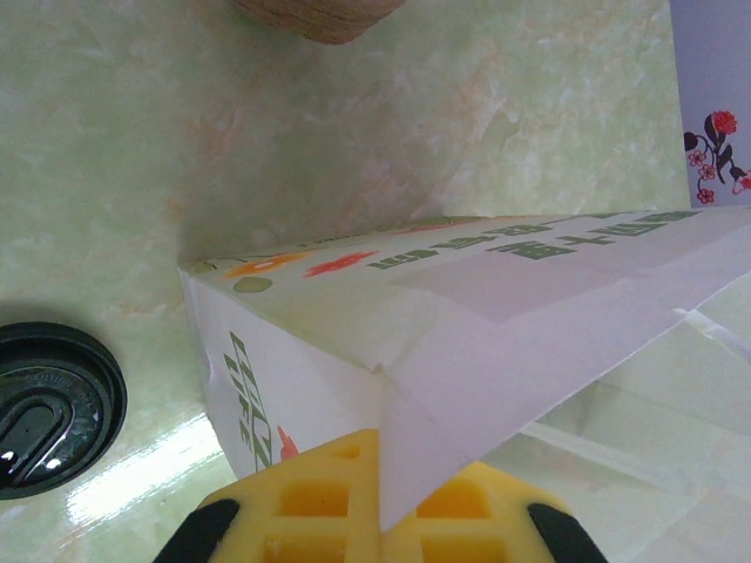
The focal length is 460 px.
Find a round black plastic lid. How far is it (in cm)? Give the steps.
Location: (63, 398)
Opposite edges: (63, 326), (63, 483)
Size in the image = 483 - 326 = 157 px
True size ~ 8.3 cm
Depth = focal length * true size / size in the image = 460 * 8.3 / 157 = 24.3 cm
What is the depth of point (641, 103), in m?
0.49
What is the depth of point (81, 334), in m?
0.25
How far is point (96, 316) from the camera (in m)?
0.26
